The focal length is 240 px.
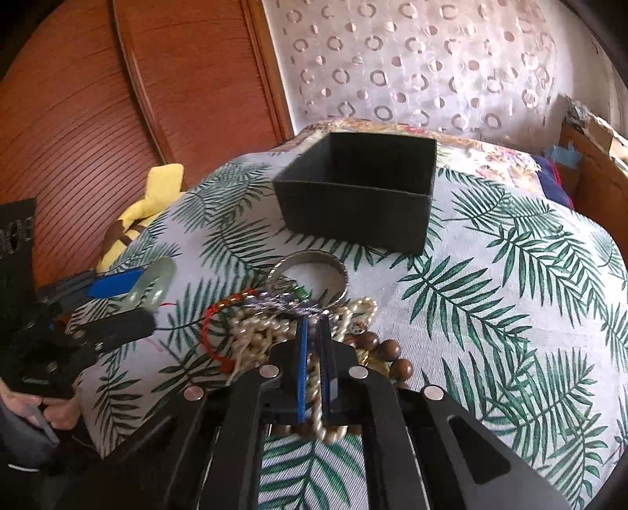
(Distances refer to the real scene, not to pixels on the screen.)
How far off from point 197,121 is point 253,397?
1.07 meters

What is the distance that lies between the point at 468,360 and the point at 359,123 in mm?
1441

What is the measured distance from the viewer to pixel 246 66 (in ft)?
2.88

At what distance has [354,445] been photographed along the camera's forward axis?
0.10 metres

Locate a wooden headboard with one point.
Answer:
(97,98)

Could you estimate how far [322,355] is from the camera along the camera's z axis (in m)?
0.09

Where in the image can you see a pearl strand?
[320,408]

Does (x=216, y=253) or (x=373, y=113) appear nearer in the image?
(x=216, y=253)

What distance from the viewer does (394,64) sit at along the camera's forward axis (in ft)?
4.31

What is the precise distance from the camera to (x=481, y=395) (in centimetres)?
10.2

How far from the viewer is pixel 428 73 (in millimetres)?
1246

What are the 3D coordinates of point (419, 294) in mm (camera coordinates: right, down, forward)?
(76, 21, 160)

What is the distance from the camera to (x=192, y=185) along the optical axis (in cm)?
88.0

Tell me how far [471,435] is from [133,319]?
160mm

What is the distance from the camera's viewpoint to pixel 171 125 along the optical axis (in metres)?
0.69

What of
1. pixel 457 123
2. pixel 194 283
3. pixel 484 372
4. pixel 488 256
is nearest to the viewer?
pixel 484 372

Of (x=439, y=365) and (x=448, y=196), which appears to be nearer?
(x=439, y=365)

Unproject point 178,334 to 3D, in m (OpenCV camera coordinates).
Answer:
(-0.112, 0.058, 0.175)

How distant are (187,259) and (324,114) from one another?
2196 mm
